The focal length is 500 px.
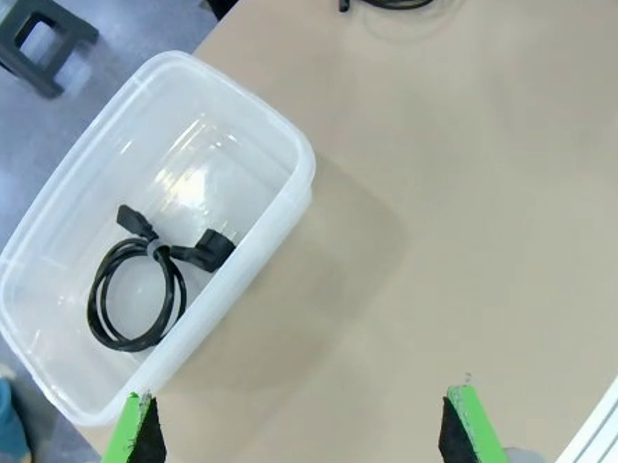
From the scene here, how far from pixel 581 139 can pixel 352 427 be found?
0.38m

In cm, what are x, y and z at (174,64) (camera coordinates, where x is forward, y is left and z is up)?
(45.7, 12.8, 16.2)

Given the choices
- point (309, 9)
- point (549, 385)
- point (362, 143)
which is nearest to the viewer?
point (549, 385)

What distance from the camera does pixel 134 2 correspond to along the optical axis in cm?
178.0

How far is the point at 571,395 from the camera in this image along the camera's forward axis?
0.42 metres

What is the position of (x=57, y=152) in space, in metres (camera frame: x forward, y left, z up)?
(1.701, 0.925, 0.307)

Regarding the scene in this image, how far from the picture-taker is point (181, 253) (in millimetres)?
489

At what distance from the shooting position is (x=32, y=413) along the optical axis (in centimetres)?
150.7

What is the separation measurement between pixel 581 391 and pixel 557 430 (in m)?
0.04

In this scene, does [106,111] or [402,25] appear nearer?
[106,111]

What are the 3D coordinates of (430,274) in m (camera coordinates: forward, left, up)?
(0.479, -0.118, -0.041)

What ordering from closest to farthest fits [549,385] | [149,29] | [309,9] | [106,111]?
1. [549,385]
2. [106,111]
3. [309,9]
4. [149,29]

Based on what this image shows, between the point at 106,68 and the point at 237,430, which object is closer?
the point at 237,430

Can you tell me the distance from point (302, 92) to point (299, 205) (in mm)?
153

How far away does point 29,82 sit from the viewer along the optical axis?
5.414 ft

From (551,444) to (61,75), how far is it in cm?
200.3

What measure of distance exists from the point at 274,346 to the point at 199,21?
1518 millimetres

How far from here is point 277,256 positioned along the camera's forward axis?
51.4cm

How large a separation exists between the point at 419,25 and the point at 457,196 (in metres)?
0.21

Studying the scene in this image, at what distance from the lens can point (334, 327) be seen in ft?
1.60

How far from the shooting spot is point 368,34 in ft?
1.81

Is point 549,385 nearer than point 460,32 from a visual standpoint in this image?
Yes

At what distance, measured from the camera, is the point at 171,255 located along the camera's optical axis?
496 mm
